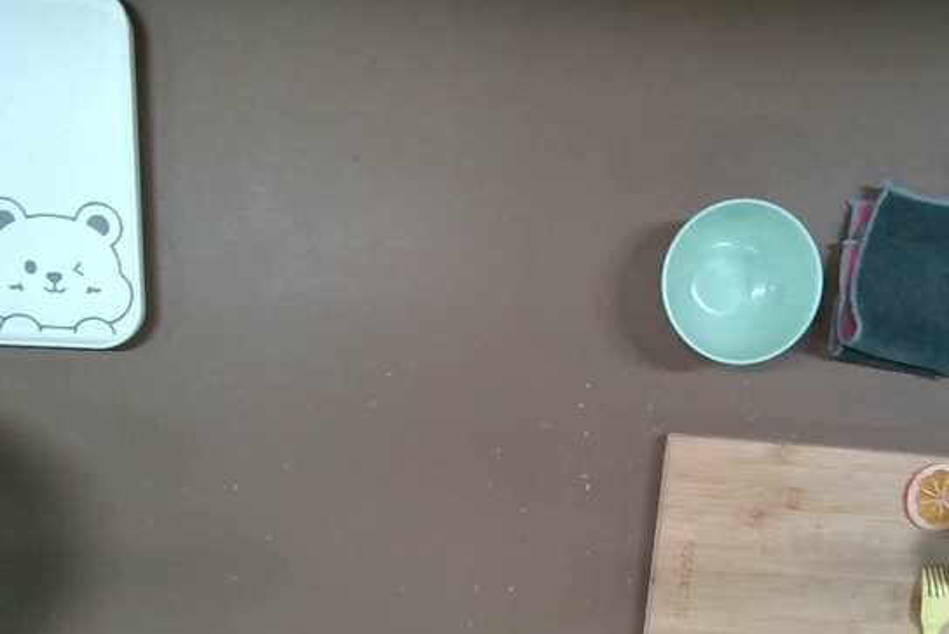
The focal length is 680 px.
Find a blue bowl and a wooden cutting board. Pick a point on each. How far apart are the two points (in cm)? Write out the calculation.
Blue bowl: at (742, 268), depth ≈ 53.3 cm
Wooden cutting board: at (789, 558), depth ≈ 57.0 cm
Difference in the image plane ≈ 24.2 cm
Depth difference = 57.0 - 53.3 = 3.7 cm
Distance = √(difference in the image plane² + depth difference²) = √(24.2² + 3.7²) = 24.5 cm
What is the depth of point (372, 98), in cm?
52.2
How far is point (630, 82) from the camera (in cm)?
52.9
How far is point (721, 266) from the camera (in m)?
0.533
